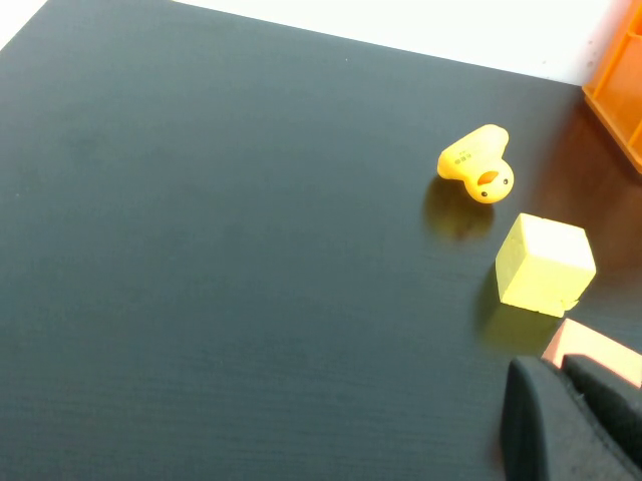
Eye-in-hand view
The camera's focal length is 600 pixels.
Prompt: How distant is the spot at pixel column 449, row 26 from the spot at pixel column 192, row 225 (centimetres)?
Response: Around 36.9 centimetres, point to point.

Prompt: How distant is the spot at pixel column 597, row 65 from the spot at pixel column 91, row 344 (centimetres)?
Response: Around 55.2 centimetres, point to point.

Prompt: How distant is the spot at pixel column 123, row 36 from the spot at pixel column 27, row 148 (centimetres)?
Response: Around 17.1 centimetres, point to point.

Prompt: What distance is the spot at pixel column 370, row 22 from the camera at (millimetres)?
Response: It's 568 millimetres away.

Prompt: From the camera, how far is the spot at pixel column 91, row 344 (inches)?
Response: Looks like 10.1 inches.

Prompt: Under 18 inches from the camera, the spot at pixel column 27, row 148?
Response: Yes.

